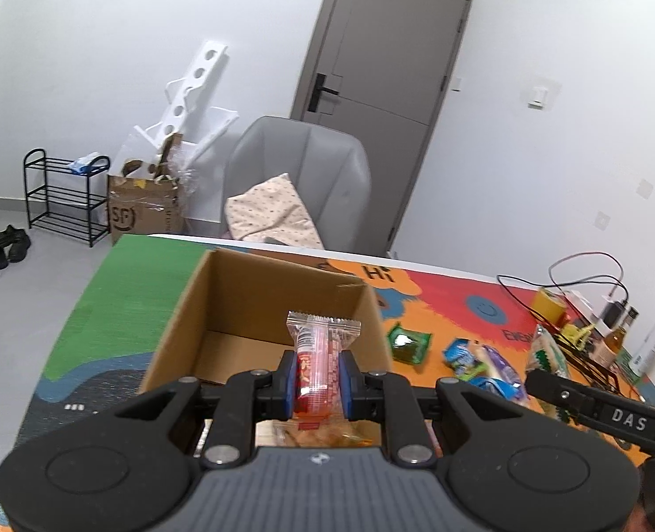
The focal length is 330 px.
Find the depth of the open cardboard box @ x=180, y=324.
Around 21.0 centimeters.
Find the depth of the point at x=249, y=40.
Around 147.1 centimeters.
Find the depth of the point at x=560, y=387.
Around 14.6 centimeters.
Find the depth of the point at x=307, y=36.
Around 151.7 centimeters.
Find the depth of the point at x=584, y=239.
Around 85.3 centimeters.
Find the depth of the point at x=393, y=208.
Around 216.7 centimeters.
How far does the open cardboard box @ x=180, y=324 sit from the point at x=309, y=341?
Around 11.1 centimeters.
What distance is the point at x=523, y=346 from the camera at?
Around 48.3 centimeters.
